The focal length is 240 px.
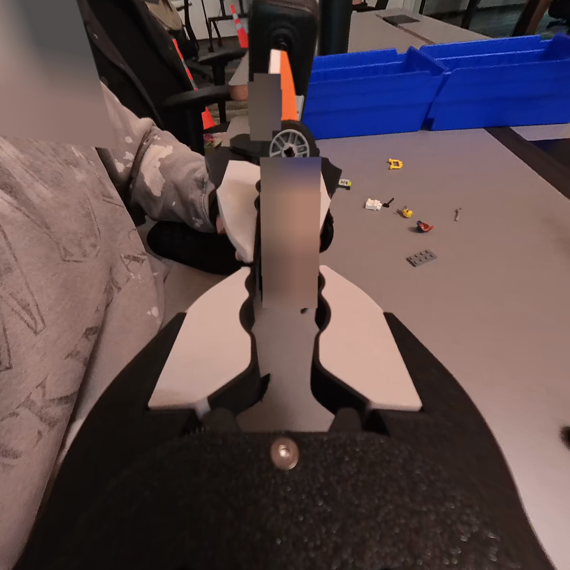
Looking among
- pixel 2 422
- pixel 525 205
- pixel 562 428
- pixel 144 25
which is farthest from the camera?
pixel 144 25

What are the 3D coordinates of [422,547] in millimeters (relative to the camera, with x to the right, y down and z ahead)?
(22, 42, 38)

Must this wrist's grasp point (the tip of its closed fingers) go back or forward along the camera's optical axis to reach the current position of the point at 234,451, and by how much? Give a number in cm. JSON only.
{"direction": "back", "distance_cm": 9.5}

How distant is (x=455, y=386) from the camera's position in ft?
0.22

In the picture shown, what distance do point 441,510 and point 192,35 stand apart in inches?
196.07

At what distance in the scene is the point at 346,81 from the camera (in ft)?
1.43

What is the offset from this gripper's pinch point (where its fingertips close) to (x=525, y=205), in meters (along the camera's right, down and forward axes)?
(0.343, -0.105, 0.198)

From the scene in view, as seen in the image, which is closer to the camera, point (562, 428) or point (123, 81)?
point (562, 428)

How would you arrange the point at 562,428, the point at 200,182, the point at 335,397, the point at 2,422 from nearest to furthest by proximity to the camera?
the point at 335,397
the point at 2,422
the point at 562,428
the point at 200,182

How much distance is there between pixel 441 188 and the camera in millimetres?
382

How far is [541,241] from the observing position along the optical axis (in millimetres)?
298

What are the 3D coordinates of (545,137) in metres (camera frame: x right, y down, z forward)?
(0.496, -0.281, 0.455)

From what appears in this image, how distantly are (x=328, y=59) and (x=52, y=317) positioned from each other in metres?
0.73

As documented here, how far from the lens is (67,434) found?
183 millimetres

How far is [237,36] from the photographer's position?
4.03 m

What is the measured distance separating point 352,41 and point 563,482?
4.233 ft

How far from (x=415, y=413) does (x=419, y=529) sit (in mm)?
25

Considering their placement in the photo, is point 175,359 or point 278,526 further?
point 175,359

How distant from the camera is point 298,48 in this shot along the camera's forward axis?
0.16 metres

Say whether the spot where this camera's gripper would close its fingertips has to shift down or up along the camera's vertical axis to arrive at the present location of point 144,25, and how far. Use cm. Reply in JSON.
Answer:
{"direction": "up", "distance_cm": 88.0}

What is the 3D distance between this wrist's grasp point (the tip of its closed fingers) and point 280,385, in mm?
124

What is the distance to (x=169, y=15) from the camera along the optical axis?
283.2 centimetres

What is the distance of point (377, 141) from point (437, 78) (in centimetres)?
12.9

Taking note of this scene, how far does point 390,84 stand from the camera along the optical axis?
1.437 feet

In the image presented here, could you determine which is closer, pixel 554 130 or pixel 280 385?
pixel 280 385

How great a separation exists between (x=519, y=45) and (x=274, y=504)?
91.4cm

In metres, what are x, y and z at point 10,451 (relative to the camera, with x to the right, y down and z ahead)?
(-0.170, 0.103, 0.148)
